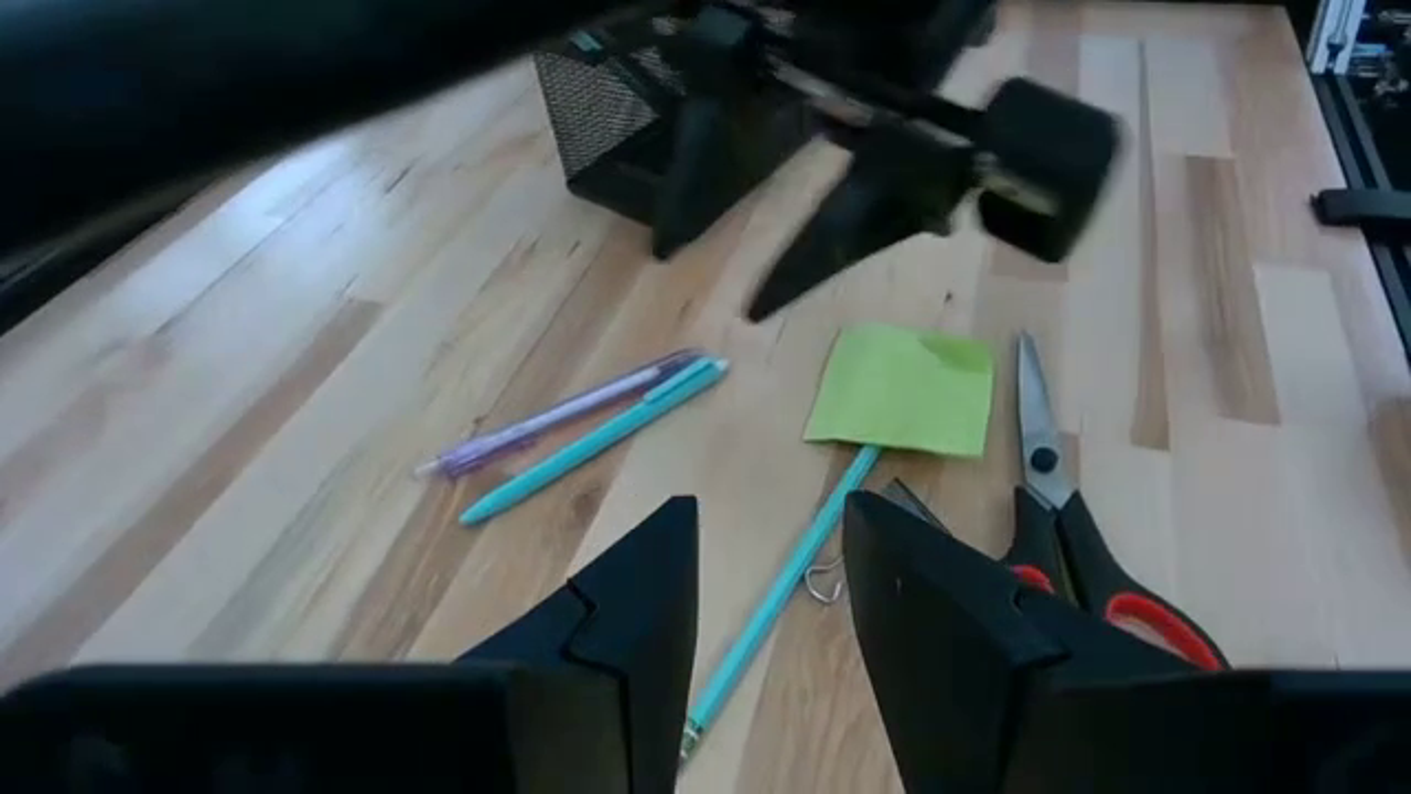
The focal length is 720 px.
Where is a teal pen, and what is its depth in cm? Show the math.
Pixel: (702, 373)
Edges: (460, 521), (724, 360)
Size in the image = √((724 − 460)² + (521 − 360)²) = 309 px
Physical size ≈ 13.9 cm
Distance = focal length × physical size ÷ size in the image = 720 × 13.9 ÷ 309 = 32.4 cm
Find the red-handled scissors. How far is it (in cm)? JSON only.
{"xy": [1061, 561], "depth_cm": 26.9}
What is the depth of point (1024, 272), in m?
0.38
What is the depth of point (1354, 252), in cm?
36.6
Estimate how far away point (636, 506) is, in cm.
30.5
